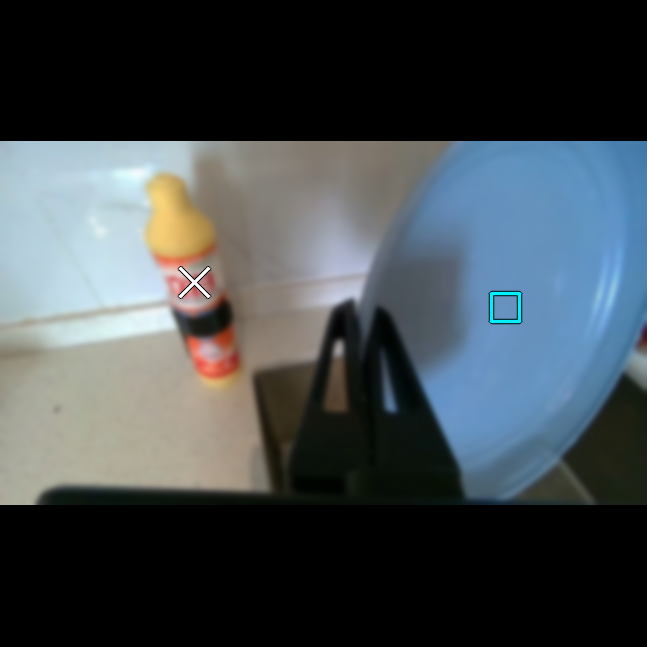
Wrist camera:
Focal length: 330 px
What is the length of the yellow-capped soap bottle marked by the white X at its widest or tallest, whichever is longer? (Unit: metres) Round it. Maybe 0.24 m.
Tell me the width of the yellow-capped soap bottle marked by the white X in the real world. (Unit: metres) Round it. Just about 0.06 m.
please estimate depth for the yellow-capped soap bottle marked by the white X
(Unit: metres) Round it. Maybe 0.32 m.
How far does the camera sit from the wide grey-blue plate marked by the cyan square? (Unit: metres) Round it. Around 0.18 m.
